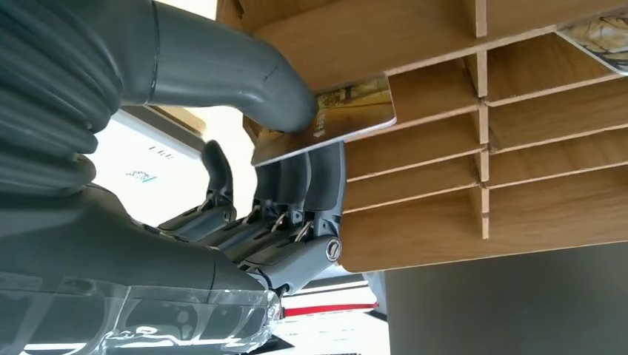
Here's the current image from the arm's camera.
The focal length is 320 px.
Could you estimate how far the box at (459, 141) is from the camera? A rough figure will do. Don't use digits.
One hundred fifty-seven millimetres.

Could you estimate how far the spot at (443, 150) is from the camera? A rough figure will do. Don't use digits.
One hundred fifty-nine millimetres.

Could you estimate how far the spot at (441, 188) is from the camera? A rough figure will do. Don't use digits.
One hundred seventy-three millimetres.

Could you estimate how far the spot at (371, 157) is from the camera? A rough figure will do. Don't use digits.
One hundred seventy-four millimetres.

